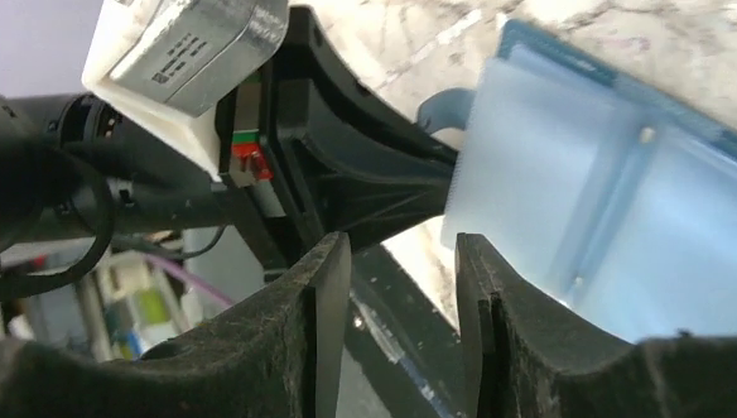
(1) The point at column 384, row 128 vs the point at column 451, row 347: is the first one farther from the camera?
Solution: nope
(2) which is nearer, the point at column 595, row 342 or the point at column 412, row 81
Solution: point at column 595, row 342
(3) What's the depth of the point at column 424, row 298 in this frame? (Unit: metres) Just the number.
Solution: 0.345
(4) Which one is more in the foreground, the point at column 586, row 128 or the point at column 54, row 337?
Solution: point at column 586, row 128
(5) In three-dimensional space, how far apart are the point at column 412, row 81 and the point at column 451, row 347? (Unit: metres) Just the number.
Solution: 0.160
